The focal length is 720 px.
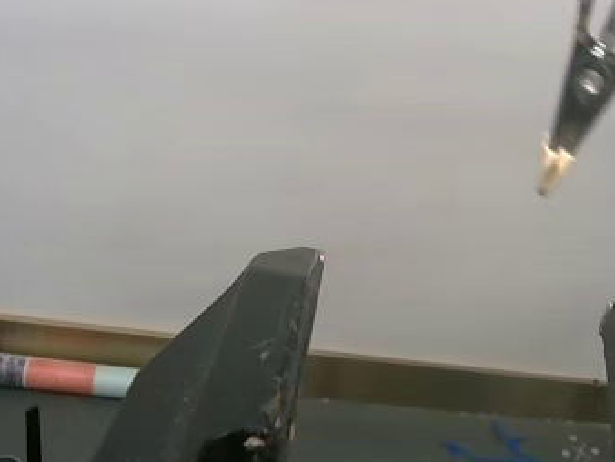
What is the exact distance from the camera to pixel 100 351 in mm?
1011

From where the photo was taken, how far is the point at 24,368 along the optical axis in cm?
97.2

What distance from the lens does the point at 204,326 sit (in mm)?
78

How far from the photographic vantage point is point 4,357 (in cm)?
98.4

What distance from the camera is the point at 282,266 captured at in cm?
8.9

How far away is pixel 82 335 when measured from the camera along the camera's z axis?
100.0cm

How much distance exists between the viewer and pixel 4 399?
96.3cm

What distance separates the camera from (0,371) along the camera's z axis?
0.971 m

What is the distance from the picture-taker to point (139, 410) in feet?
0.226
